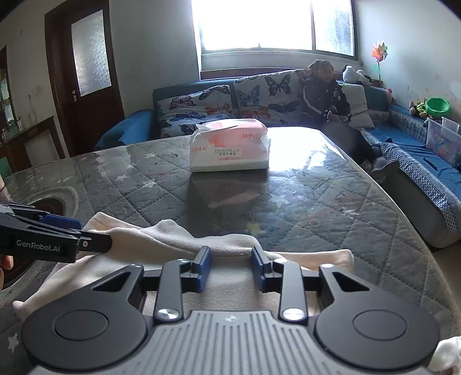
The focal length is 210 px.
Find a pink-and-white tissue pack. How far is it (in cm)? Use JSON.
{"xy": [229, 143], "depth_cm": 30.6}
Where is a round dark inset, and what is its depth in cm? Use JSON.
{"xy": [79, 324], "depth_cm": 4.3}
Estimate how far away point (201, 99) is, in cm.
155.3
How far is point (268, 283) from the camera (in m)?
0.09
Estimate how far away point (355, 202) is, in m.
0.24
